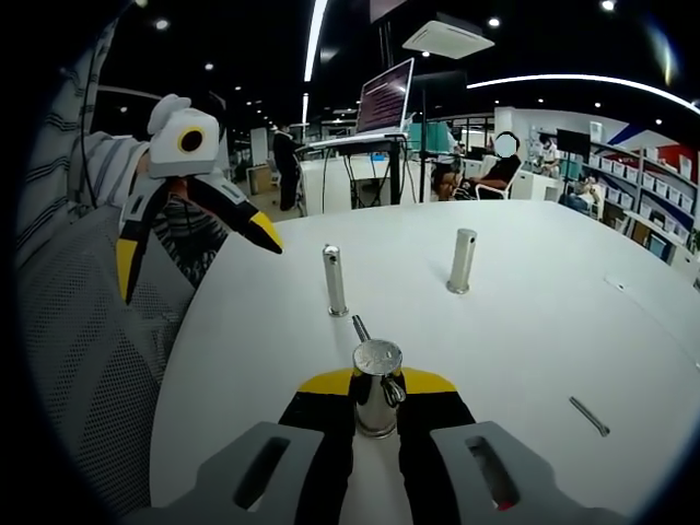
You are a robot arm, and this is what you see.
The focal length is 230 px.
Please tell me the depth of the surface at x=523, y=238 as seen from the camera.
~35.5 centimeters.

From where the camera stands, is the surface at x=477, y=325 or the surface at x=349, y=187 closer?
The surface at x=477, y=325.

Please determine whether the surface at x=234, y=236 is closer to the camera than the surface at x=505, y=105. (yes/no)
Yes.

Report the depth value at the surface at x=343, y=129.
~506.2 centimeters.

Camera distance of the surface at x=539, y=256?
~29.3 centimeters.

